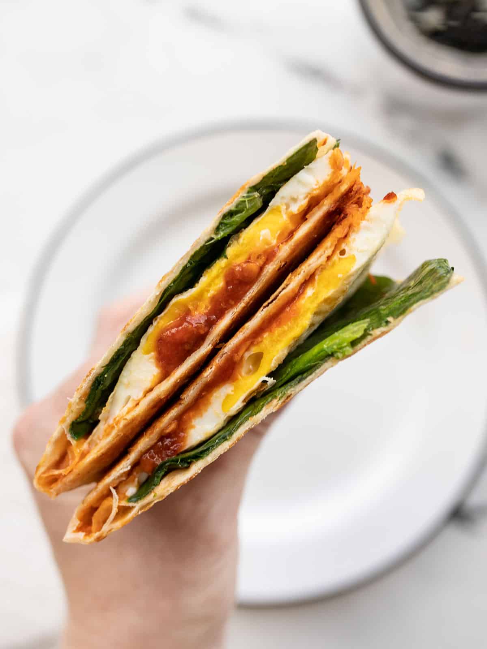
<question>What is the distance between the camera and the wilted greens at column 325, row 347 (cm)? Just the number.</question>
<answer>25.5</answer>
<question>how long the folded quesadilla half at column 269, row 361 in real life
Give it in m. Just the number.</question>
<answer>0.146</answer>
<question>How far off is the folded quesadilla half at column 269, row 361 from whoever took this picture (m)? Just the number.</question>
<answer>0.265</answer>
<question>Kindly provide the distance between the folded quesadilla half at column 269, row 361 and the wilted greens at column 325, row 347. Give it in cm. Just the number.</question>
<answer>1.9</answer>
